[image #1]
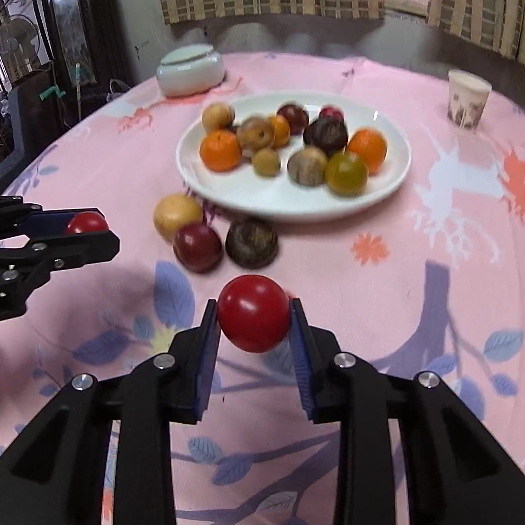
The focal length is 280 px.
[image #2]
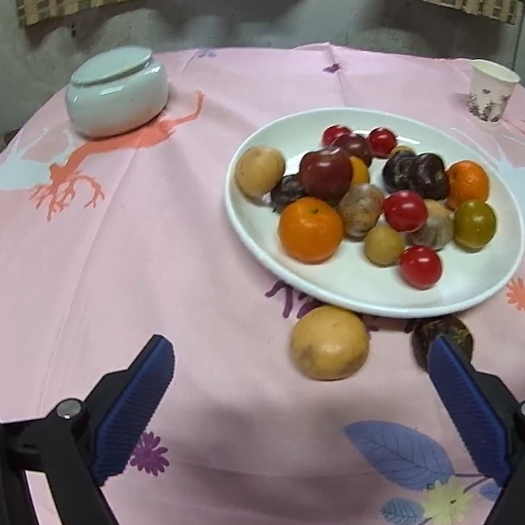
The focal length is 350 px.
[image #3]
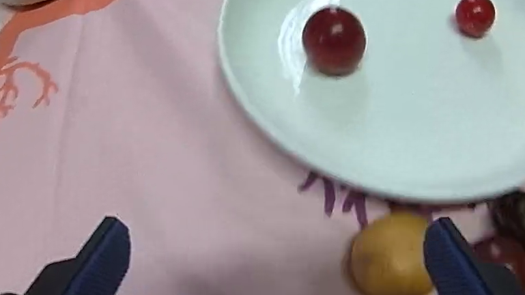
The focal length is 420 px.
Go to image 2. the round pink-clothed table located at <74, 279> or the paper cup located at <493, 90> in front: The round pink-clothed table
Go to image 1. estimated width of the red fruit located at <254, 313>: 1.2 inches
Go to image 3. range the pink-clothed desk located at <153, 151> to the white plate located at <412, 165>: 6.0 inches
